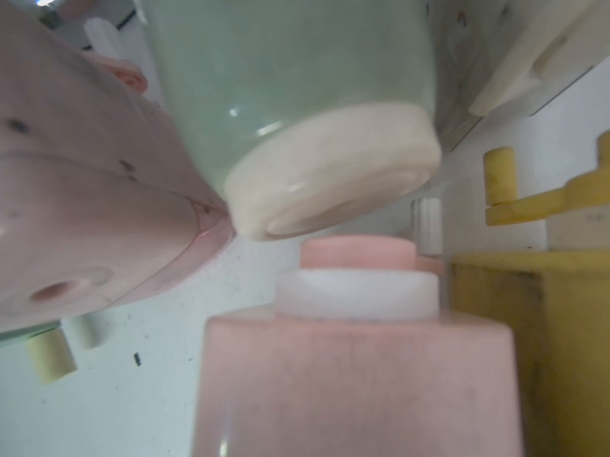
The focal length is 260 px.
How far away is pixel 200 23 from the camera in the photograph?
4.7 cm

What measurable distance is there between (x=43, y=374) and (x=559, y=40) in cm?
19.9

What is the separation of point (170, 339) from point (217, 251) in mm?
47

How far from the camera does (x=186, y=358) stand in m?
0.13

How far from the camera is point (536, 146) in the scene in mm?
115

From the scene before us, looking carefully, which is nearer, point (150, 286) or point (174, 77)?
point (174, 77)

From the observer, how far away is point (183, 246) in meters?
0.09

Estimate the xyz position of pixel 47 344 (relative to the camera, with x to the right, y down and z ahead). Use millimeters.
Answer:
(-106, 45, 115)

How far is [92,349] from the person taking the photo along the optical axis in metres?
0.13

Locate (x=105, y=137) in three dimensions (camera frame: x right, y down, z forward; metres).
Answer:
(-0.049, -0.021, 0.068)

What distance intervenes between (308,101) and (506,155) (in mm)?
89

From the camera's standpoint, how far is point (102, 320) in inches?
5.24

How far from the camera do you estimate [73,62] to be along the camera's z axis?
7.0 centimetres

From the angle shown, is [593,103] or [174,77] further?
[593,103]

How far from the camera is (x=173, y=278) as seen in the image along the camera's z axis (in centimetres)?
11.6

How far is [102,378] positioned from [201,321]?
0.06 metres
